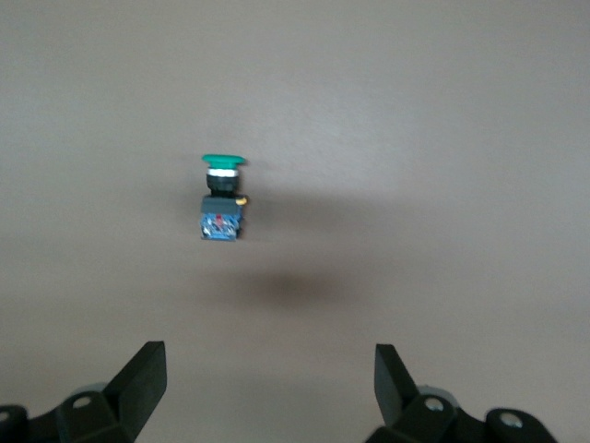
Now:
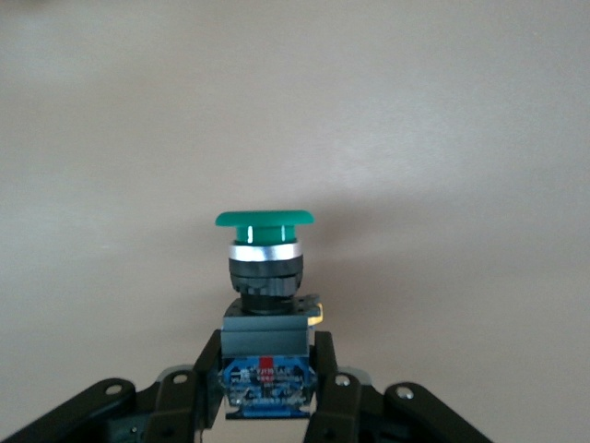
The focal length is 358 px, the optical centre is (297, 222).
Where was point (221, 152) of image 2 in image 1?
[98, 88]
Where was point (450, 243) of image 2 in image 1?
[263, 222]
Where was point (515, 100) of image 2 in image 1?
[342, 126]
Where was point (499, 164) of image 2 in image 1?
[316, 172]
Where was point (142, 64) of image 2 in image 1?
out of view
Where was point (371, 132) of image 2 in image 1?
[226, 113]
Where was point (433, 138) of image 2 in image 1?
[273, 135]
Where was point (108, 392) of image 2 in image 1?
on the gripper
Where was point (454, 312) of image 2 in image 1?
[252, 277]
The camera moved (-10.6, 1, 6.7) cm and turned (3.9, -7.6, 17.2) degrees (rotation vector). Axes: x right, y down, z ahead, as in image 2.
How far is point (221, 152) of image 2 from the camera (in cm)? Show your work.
In image 1: (98, 88)
Lens distortion: small
Corrected for the turn = (98, 88) rotated by (-3.9, 7.6, -17.2) degrees = (134, 175)
Parallax in x = 134 − 221 = -87 px
Pixels from centre = 134 − 297 = -163 px
Depth = (focal length × move right − pixels from centre × move ahead) / parallax = (358 × (-10.6) − (-163) × 6.7) / (-87) = (-3794.8 − (-1092.1)) / (-87) = -2702.7 / (-87) = 31.1 cm
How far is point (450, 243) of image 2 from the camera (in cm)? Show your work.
In image 1: (263, 222)
Lens distortion: small
Corrected for the turn = (263, 222) rotated by (-3.9, 7.6, -17.2) degrees = (315, 249)
Parallax in x = 315 − 450 = -135 px
Pixels from centre = 315 − 297 = 18 px
Depth = (focal length × move right − pixels from centre × move ahead) / parallax = (358 × (-10.6) − 18 × 6.7) / (-135) = (-3794.8 − 120.6) / (-135) = -3915.4 / (-135) = 29.0 cm
